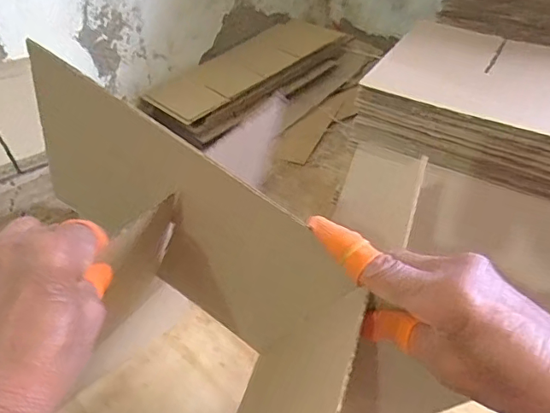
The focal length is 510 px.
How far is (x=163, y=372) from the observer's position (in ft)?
1.790

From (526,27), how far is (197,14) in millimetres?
551

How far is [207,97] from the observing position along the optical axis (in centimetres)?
88.1

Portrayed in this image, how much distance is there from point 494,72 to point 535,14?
0.452ft

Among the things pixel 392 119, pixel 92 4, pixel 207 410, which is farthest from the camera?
pixel 92 4

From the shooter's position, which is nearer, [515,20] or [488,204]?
[488,204]

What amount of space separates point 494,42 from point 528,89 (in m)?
0.085

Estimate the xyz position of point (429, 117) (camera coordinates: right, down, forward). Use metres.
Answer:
(0.165, -0.096, 0.543)

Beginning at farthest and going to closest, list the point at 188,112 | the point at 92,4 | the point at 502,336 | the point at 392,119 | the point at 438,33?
1. the point at 188,112
2. the point at 92,4
3. the point at 438,33
4. the point at 392,119
5. the point at 502,336

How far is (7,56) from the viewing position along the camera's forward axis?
0.705m

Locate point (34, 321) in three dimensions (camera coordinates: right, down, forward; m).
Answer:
(-0.112, 0.054, 0.236)

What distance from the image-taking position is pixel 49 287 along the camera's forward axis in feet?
0.778

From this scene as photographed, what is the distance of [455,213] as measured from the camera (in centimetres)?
53.8

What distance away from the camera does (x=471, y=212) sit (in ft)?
1.748

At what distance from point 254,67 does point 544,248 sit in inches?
23.83

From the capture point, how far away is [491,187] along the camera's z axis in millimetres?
524

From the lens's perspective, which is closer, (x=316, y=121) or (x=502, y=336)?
(x=502, y=336)

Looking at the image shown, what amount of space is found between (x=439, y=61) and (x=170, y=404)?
1.666ft

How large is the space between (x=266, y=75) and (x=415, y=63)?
1.145 ft

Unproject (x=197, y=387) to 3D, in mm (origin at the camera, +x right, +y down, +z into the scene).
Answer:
(-81, 191, 533)

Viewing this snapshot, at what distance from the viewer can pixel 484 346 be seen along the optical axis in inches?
9.31

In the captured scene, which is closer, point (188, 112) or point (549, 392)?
point (549, 392)

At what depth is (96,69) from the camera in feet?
2.696
